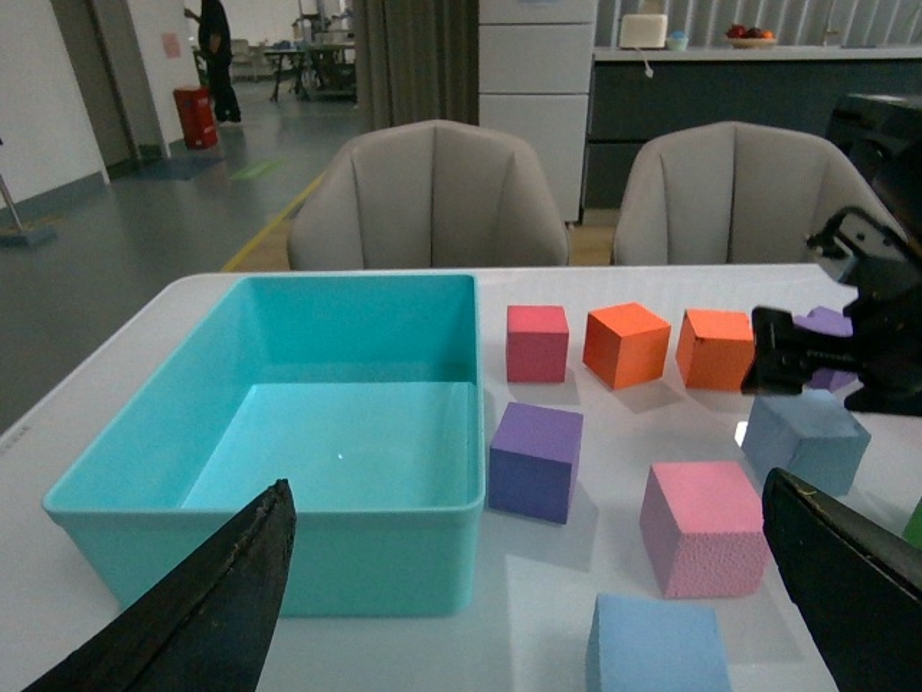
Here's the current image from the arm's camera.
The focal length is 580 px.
Operator: sideways move needed to align with the pink cube at column 706, row 544?
A) right 13.5 cm B) left 13.5 cm
Robot: A) right 13.5 cm
Operator: Tool frame: the pink cube at column 706, row 544's up/down offset from the tool axis?
A) up 19.4 cm B) down 19.4 cm
Robot: B) down 19.4 cm
Operator: From the tips of the fingers, how far forward along the approach axis is the pink cube at column 706, row 544?
A) 7.7 cm B) 15.6 cm C) 3.8 cm
Robot: B) 15.6 cm
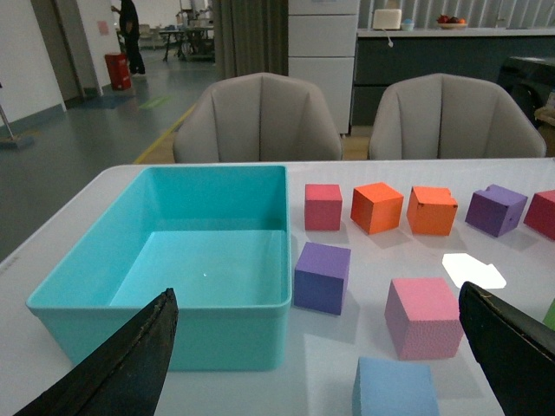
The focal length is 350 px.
Operator: sideways move needed to align with the pink cube at column 425, row 328?
A) left 13.6 cm B) right 13.6 cm
Robot: B) right 13.6 cm
Operator: Tool frame: the pink cube at column 425, row 328's up/down offset from the tool axis?
A) down 19.7 cm B) up 19.7 cm
Robot: A) down 19.7 cm
Operator: From the tips of the fingers, how far forward along the approach axis is the pink cube at column 425, row 328?
A) 15.7 cm B) 7.7 cm
Robot: A) 15.7 cm
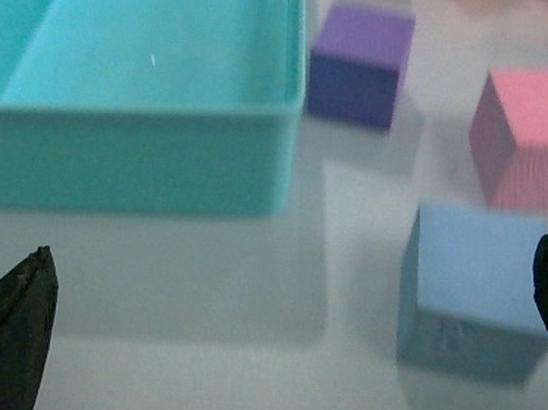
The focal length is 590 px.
Operator: sideways move needed to align with the pink cube at column 547, row 138?
A) left 16.3 cm B) right 16.3 cm
Robot: B) right 16.3 cm
Operator: From the tips of the fingers, how far forward along the approach axis is the turquoise plastic bin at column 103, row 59?
A) 263.9 cm B) 136.3 cm C) 36.3 cm D) 70.4 cm
Robot: C) 36.3 cm
